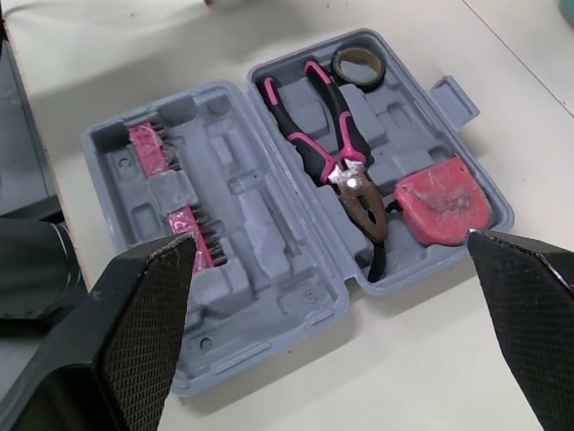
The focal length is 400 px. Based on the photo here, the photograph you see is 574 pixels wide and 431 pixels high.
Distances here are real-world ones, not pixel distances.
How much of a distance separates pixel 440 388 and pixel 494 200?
0.420 ft

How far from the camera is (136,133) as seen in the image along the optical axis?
291 mm

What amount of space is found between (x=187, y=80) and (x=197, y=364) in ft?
0.732

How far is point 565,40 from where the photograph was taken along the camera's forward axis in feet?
1.172

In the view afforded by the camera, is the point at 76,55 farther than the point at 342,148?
Yes

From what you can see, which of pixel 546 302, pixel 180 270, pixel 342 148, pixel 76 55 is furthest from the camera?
pixel 76 55

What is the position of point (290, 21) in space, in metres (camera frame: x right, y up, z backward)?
(0.003, 0.177, -0.360)

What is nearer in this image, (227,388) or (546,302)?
(546,302)

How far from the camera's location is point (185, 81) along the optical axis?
330 mm

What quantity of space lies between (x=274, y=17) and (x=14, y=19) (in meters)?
0.233

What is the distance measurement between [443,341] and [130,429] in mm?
225

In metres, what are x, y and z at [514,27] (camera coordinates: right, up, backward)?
(0.214, 0.177, -0.363)

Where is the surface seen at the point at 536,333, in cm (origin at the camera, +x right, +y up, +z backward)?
(4.7, -2.2, -7.2)

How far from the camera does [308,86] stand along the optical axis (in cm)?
32.0

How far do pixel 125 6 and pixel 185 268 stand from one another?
0.361 metres

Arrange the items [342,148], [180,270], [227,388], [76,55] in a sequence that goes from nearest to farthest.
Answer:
[180,270], [227,388], [342,148], [76,55]

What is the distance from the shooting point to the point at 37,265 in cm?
40.3

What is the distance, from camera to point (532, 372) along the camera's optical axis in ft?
0.245

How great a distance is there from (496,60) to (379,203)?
19.5 centimetres

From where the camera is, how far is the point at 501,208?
26.3cm

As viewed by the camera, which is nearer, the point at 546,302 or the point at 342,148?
the point at 546,302

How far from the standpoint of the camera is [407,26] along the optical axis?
0.360 metres

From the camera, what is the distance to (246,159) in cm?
28.7
